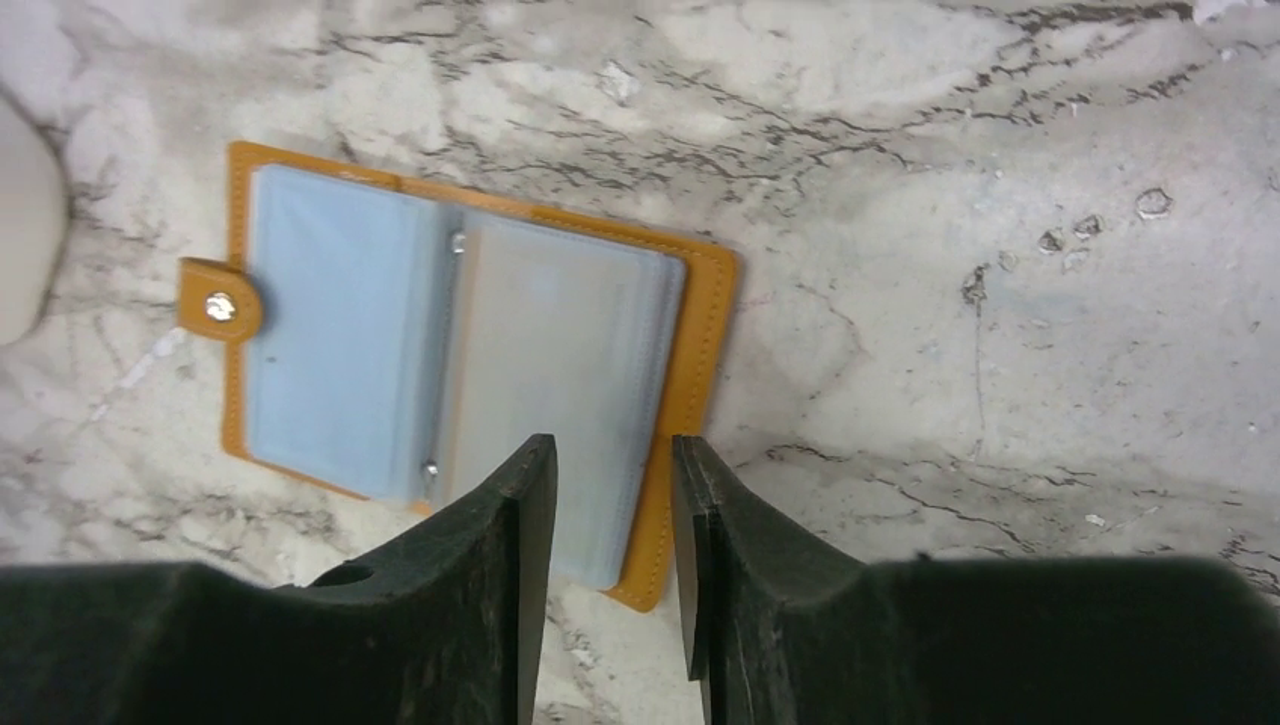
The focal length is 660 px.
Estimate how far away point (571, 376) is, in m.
0.175
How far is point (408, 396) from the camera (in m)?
0.189
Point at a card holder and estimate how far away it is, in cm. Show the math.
Location: (366, 355)
Opposite edges: (402, 502), (479, 191)
Apparent span = sqrt((479 - 402)**2 + (502 - 191)**2) = 320 px
True span ~ 9.7 cm
Depth = focal length * true span / apparent span = 660 * 9.7 / 320 = 20.0 cm
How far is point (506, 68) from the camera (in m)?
0.175
